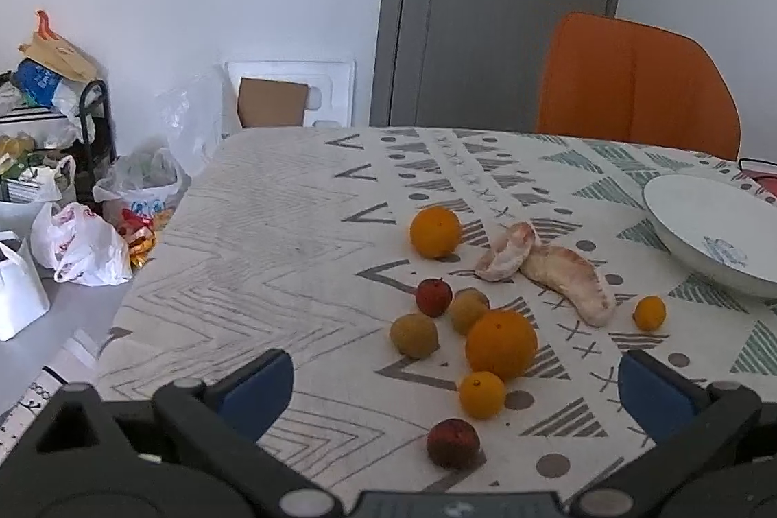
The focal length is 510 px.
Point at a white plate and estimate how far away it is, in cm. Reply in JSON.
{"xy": [727, 234], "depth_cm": 48.7}
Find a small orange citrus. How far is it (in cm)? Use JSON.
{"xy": [502, 343], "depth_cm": 27.7}
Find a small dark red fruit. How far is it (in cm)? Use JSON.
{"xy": [452, 442], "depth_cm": 22.9}
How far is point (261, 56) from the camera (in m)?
1.605
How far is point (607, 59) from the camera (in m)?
0.909
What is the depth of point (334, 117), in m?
1.760
